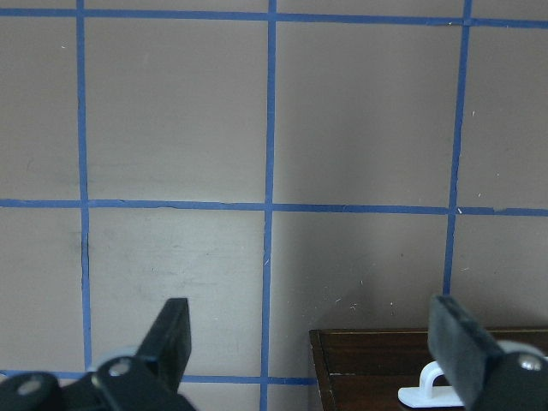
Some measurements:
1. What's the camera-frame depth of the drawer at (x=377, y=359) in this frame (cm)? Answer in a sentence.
From the viewpoint of this photo, the drawer at (x=377, y=359) is 45.6 cm away.
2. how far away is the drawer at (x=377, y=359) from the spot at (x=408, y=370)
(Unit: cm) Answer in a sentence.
distance from the spot at (x=408, y=370) to the drawer at (x=377, y=359) is roughly 3.8 cm
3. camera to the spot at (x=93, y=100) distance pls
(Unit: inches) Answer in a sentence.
From the viewpoint of this photo, the spot at (x=93, y=100) is 20.0 in away.
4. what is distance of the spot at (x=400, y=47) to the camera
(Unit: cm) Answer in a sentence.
The estimated depth of the spot at (x=400, y=47) from the camera is 50.4 cm.
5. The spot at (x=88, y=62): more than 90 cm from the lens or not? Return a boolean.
False
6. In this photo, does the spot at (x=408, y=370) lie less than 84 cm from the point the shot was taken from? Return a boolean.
True
